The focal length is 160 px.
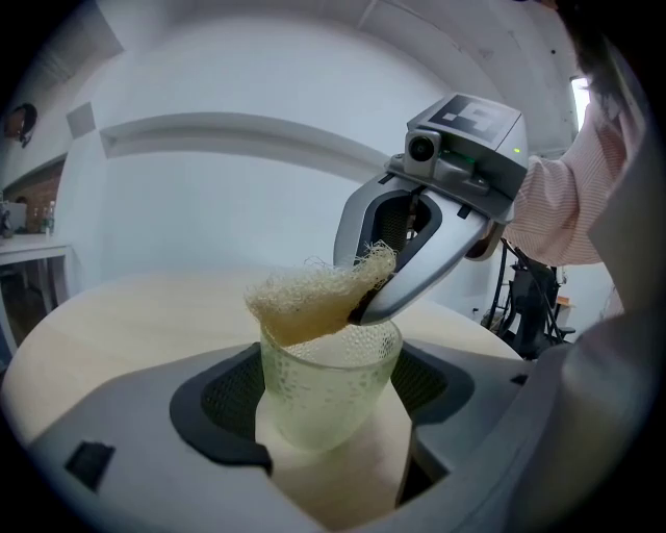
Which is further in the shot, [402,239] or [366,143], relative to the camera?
[366,143]

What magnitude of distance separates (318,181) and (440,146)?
79.2cm

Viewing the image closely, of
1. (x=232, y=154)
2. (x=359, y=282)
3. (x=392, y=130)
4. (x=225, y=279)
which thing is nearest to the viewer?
(x=359, y=282)

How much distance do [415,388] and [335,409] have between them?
3.9cm

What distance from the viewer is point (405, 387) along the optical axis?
2.49 inches

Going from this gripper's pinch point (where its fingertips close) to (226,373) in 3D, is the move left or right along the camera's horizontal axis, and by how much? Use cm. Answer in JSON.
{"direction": "left", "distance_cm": 4.8}

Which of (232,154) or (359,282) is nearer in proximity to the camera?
(359,282)

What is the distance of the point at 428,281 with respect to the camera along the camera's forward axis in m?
0.073

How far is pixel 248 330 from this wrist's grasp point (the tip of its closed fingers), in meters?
0.199

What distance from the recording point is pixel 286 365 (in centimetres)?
5.6

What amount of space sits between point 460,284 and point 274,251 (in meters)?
1.619

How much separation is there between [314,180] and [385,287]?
83.6cm

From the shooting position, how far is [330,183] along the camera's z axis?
0.797 m

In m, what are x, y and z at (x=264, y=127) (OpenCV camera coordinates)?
(-0.331, -0.674, 0.591)

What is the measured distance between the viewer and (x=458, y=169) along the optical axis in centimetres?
7.9

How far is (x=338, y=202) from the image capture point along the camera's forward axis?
0.825 m

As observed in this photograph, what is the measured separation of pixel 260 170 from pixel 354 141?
0.492 metres

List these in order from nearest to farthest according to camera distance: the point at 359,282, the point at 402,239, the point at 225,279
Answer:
the point at 359,282 → the point at 402,239 → the point at 225,279

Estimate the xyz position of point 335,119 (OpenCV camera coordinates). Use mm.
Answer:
(17, -723, 616)

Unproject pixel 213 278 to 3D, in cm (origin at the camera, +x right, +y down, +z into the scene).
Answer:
(-35.3, 4.2, 40.3)

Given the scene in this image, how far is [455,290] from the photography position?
48.70 inches

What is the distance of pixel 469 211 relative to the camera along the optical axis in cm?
7.8

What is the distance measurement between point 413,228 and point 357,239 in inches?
2.16

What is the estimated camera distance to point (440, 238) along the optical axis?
78mm

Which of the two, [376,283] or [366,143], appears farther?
[366,143]

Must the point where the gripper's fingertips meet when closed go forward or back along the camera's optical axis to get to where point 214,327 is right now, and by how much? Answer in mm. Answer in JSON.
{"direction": "forward", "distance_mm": 99}

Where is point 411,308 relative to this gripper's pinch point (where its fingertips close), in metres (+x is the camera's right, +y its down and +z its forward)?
(0.243, 0.088, 0.347)
